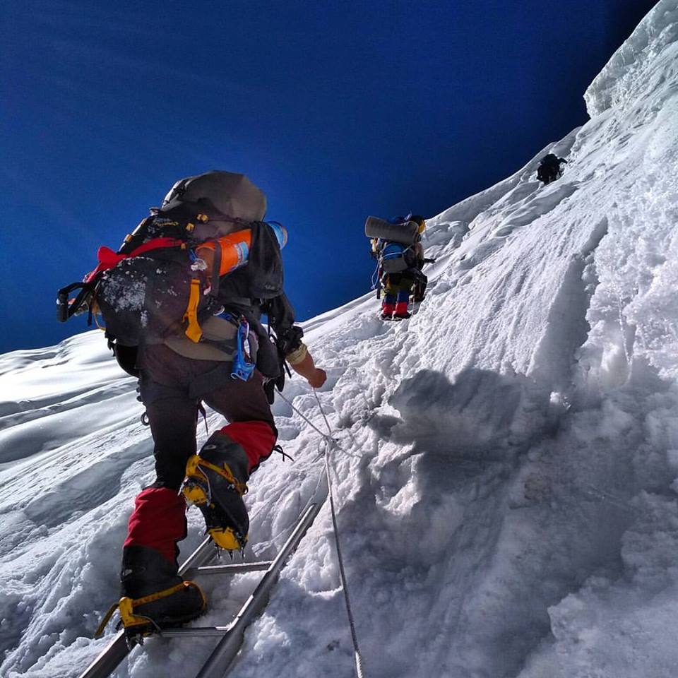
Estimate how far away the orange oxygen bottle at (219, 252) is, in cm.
217.0
